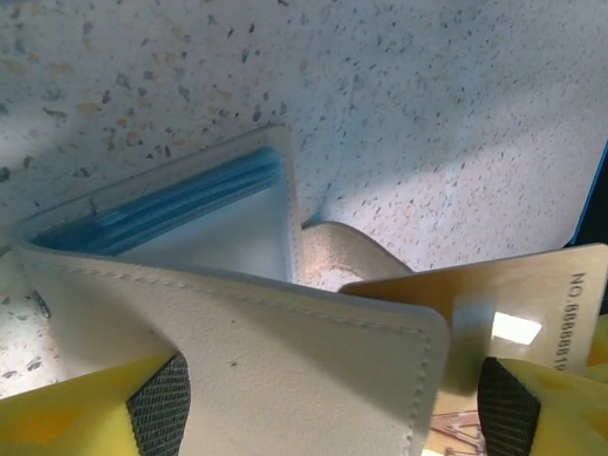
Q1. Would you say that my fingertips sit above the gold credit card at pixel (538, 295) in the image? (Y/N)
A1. N

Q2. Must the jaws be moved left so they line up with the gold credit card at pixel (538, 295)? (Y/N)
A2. N

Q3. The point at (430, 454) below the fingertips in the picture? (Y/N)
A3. Y

